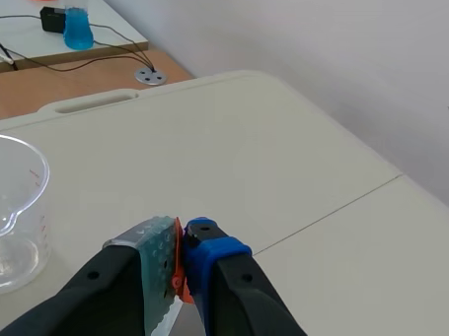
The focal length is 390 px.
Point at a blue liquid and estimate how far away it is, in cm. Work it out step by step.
Position in the image: (78, 35)
Endpoints: (65, 29), (90, 29)
Apparent size = 90 − 65 = 25 px
Real size ≈ 5.6 cm
Distance from the camera = focal length × real size ÷ apparent size = 390 × 5.6 ÷ 25 = 87.4 cm
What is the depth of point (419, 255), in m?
0.378
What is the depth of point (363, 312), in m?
0.324
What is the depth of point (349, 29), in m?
0.594
